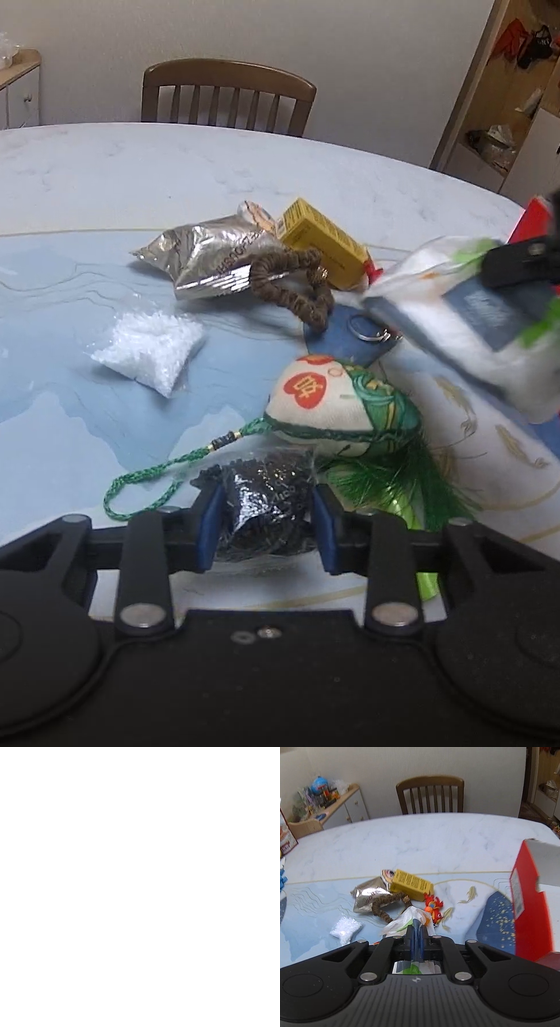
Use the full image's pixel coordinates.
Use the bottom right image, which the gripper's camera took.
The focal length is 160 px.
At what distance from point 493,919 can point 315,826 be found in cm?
79.6

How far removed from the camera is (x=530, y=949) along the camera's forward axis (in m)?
0.173

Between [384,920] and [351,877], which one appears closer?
[384,920]

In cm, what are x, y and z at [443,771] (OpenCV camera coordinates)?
(17.2, -81.4, 91.8)

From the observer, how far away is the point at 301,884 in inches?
15.79

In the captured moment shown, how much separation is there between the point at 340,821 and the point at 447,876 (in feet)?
2.483

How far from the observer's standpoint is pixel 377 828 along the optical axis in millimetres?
526

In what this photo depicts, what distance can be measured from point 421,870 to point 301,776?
1173 mm

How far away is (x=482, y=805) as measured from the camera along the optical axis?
1.100 m

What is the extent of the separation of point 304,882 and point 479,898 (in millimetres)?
487

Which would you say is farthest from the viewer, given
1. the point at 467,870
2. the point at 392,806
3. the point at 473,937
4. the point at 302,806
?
the point at 392,806

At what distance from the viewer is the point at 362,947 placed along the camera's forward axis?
8.0 centimetres

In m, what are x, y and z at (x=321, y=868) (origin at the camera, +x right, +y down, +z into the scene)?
(-0.306, -0.061, 0.435)

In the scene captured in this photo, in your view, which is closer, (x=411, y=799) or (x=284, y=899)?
(x=284, y=899)

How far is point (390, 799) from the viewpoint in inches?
43.19

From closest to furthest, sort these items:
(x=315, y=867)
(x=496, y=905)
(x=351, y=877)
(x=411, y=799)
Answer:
(x=496, y=905) < (x=351, y=877) < (x=315, y=867) < (x=411, y=799)

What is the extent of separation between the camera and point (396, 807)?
1.150 meters

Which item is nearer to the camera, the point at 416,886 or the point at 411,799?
the point at 416,886

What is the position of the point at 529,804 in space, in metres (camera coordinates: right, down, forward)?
(2.029, -1.535, 2.190)

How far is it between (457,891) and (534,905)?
16.0cm

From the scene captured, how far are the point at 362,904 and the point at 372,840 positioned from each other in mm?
268

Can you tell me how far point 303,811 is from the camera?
2.283ft

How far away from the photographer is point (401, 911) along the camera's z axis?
0.306m
